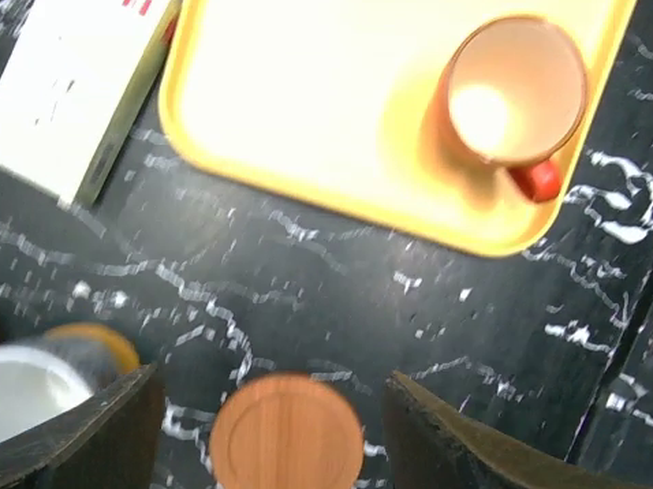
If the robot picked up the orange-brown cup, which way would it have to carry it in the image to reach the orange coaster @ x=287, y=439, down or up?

down

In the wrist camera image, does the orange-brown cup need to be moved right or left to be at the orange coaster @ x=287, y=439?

left

